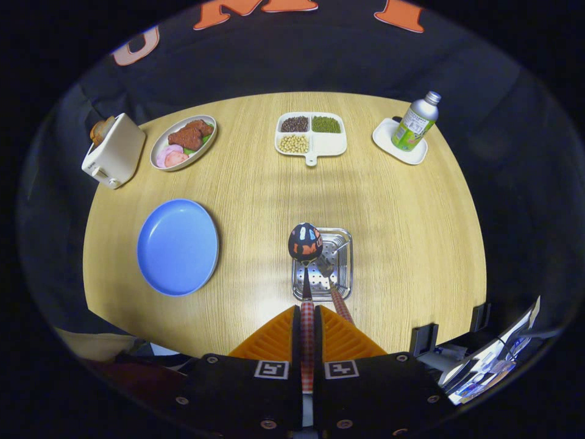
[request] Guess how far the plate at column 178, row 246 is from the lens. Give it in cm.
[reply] 35.2 cm from the camera.
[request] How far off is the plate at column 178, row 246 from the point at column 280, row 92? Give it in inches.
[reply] Best guess: 25.6 in.
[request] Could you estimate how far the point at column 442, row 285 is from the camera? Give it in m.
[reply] About 0.288 m.
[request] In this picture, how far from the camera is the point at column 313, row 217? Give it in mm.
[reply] Roughly 359 mm from the viewpoint.
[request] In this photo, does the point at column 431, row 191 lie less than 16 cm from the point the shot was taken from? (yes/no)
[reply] no
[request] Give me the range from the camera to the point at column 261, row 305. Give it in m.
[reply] About 0.308 m from the camera.
